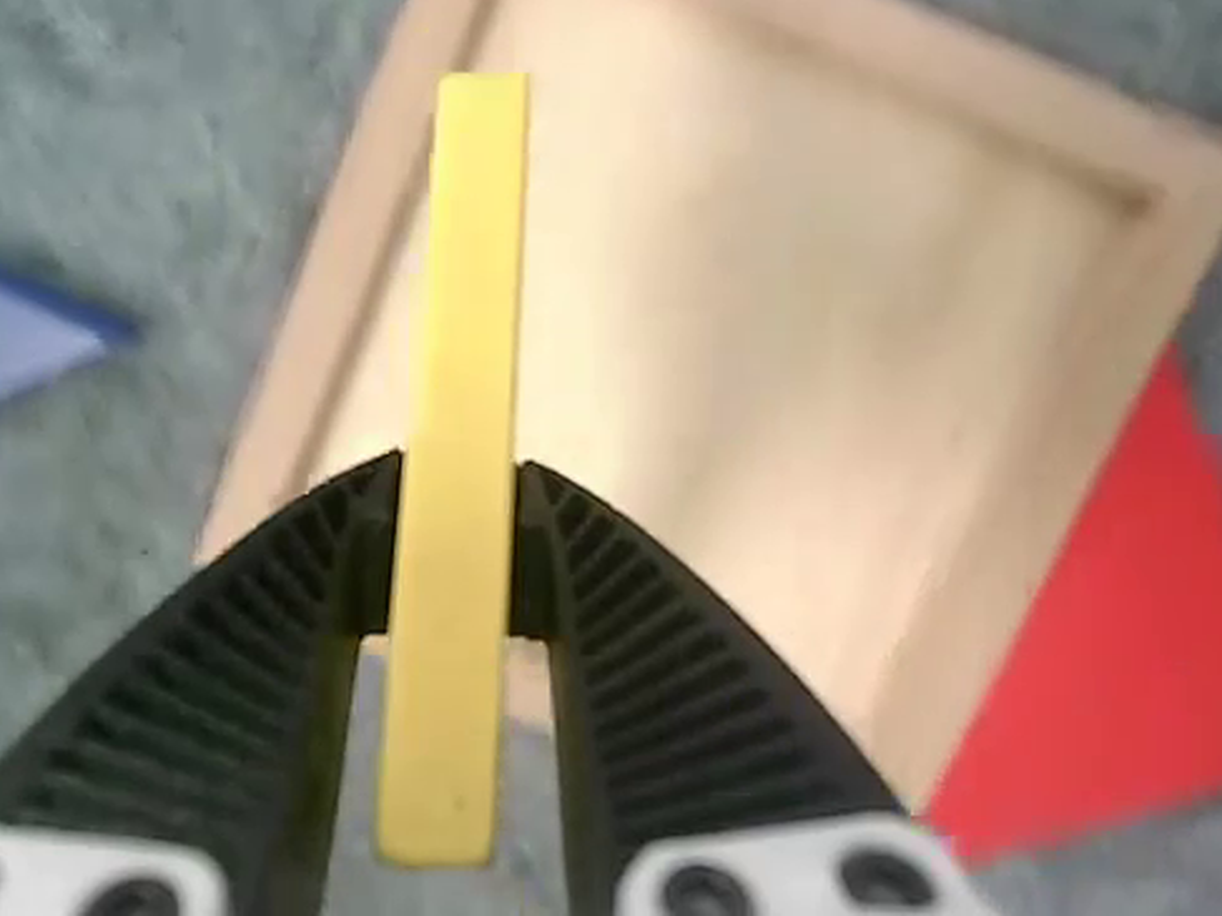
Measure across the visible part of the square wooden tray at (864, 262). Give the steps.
True size ≈ 12.7 cm
Edges: (334, 185), (1091, 476)
Size in pixels = √((1091 - 334)² + (476 - 185)²) = 811 px
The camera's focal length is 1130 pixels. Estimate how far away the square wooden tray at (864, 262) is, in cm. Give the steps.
Distance from the camera = focal length × true size / size in pixels = 1130 × 12.7 / 811 = 17.7 cm
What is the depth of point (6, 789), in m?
0.079
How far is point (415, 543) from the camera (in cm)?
11.1
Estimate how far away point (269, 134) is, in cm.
18.9
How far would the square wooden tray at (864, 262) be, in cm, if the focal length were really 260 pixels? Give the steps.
Distance from the camera = focal length × true size / size in pixels = 260 × 12.7 / 811 = 4.1 cm
